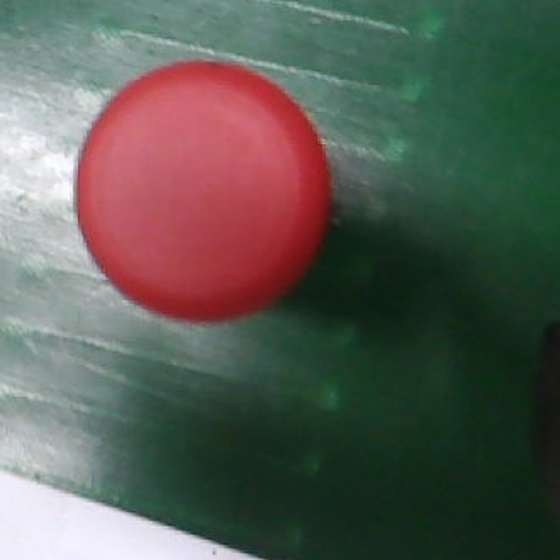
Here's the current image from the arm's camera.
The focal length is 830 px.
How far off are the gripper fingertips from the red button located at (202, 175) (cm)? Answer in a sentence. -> The Euclidean distance from the gripper fingertips to the red button located at (202, 175) is 3.3 centimeters.
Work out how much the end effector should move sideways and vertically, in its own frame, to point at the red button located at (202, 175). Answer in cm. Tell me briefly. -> Move the gripper 1.0 centimeters left and 3.1 centimeters up.
